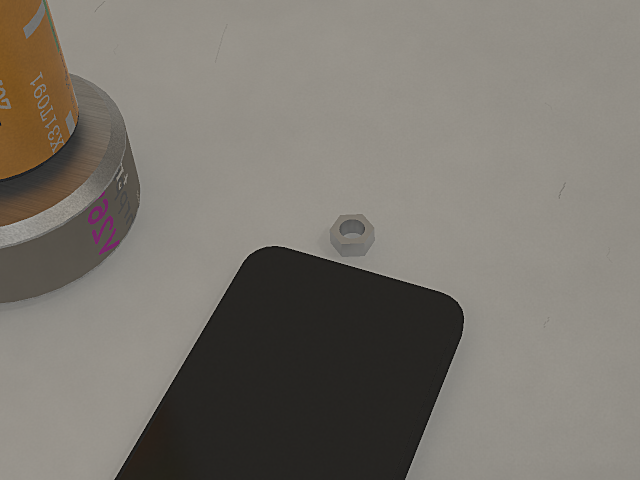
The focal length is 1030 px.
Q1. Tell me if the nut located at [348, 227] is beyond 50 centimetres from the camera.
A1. No.

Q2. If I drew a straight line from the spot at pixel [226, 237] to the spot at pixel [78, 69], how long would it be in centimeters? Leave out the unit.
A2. 11.2

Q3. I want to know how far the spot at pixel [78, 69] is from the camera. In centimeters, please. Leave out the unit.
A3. 41.0

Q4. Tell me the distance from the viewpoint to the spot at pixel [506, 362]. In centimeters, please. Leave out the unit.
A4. 31.0

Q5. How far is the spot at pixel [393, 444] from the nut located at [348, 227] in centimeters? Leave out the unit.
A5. 8.6

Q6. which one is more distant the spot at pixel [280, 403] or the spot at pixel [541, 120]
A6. spot at pixel [541, 120]

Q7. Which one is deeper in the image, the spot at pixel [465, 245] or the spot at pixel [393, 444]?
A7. spot at pixel [465, 245]

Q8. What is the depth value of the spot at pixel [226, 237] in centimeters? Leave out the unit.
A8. 34.8

